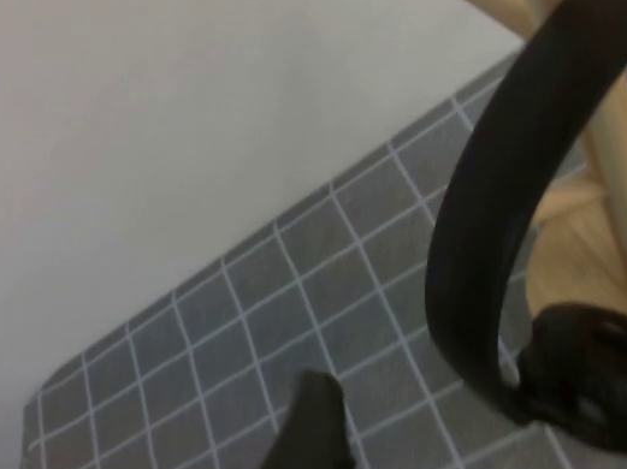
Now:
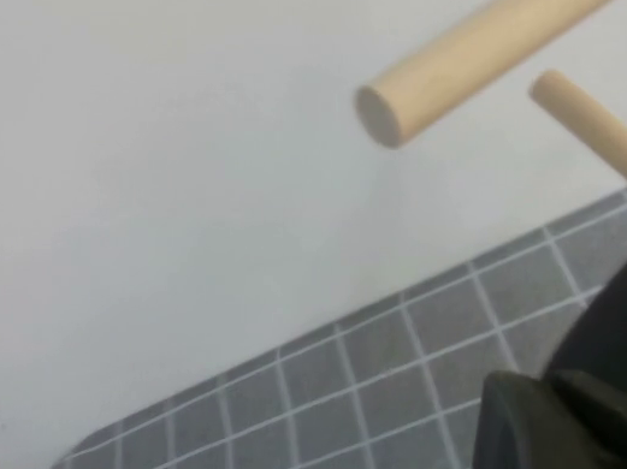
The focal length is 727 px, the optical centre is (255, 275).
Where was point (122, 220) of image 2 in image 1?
[43, 153]
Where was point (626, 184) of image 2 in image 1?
[523, 42]
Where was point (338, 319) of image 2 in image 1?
[276, 218]
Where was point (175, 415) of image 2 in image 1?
[134, 337]
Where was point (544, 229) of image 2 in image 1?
[452, 98]
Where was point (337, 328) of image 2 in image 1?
[275, 227]
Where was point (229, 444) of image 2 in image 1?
[190, 354]
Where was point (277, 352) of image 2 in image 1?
[222, 261]
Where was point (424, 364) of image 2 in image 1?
[360, 246]
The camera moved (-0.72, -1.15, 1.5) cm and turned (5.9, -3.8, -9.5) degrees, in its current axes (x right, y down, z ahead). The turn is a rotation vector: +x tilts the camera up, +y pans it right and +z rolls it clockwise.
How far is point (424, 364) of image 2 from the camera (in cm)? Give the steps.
Match in image 1: (360, 246)
Lens distortion: small
Corrected for the turn = (360, 246) rotated by (-5.9, 3.8, 9.5) degrees = (407, 343)
Shift in y = 343 - 364 = -21 px
Pixels from centre = 343 - 275 = 68 px
Depth = (focal length * move down - pixels from centre * move ahead) / shift = (727 * (-1.15) - 68 * 1.5) / (-21) = (-836.05 - 102) / (-21) = -938.05 / (-21) = 44.7 cm
